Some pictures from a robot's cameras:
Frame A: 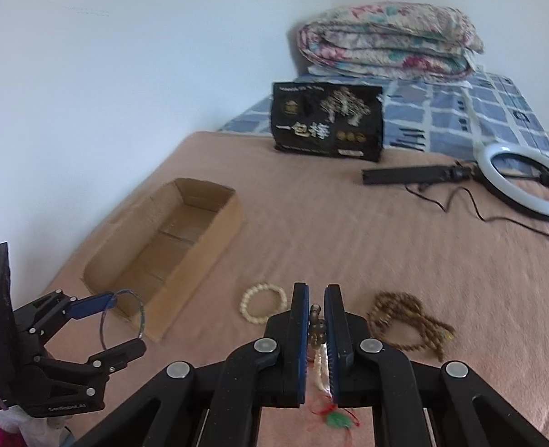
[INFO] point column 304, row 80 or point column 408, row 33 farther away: point column 304, row 80
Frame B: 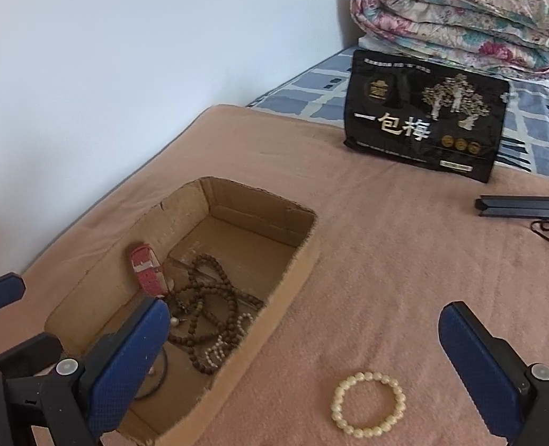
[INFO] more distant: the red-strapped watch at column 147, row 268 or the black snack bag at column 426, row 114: the black snack bag
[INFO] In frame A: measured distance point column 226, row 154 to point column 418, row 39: 824 mm
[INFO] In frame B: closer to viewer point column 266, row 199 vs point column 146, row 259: point column 146, row 259
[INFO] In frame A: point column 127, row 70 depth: 528 mm
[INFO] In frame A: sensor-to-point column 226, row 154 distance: 647 mm
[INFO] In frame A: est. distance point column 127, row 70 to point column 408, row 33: 931 mm
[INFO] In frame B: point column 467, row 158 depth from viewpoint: 390 mm
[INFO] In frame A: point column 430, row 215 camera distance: 390 mm
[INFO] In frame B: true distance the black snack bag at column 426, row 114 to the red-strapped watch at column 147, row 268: 401 mm
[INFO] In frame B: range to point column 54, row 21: 312 mm
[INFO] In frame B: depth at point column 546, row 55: 626 mm
